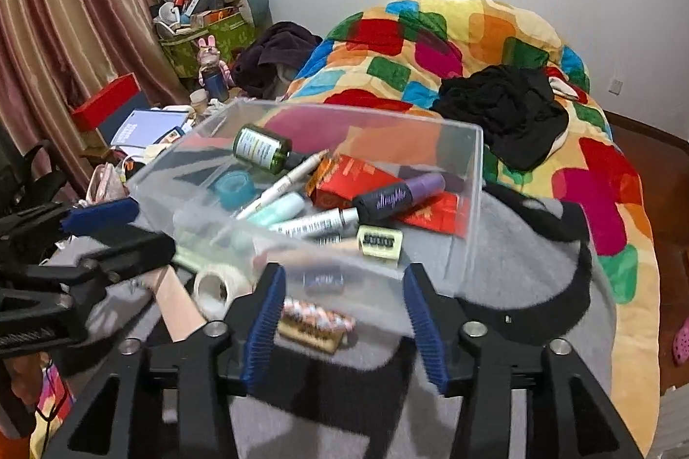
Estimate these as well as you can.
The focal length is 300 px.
Out of the purple bottle at (378, 205) and the colourful quilt at (386, 57), closest to the camera is the purple bottle.
A gripper closing on the purple bottle at (378, 205) needs an opening of about 2.4 cm.
The colourful quilt at (386, 57) lies at a distance from the purple bottle at (378, 205) of about 60.3 cm.
